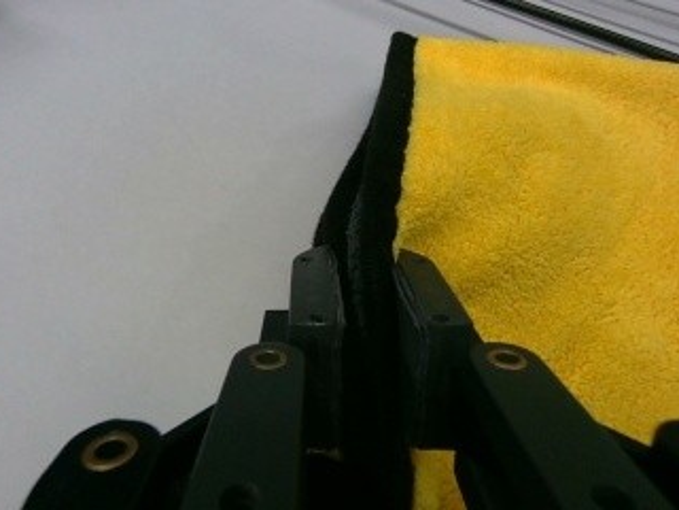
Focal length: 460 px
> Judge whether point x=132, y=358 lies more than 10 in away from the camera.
No.
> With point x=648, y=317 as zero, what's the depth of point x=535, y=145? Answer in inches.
About 1 in.
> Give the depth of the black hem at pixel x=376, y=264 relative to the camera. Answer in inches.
About 4 in.
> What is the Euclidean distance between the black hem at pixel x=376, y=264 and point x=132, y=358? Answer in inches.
About 4 in.
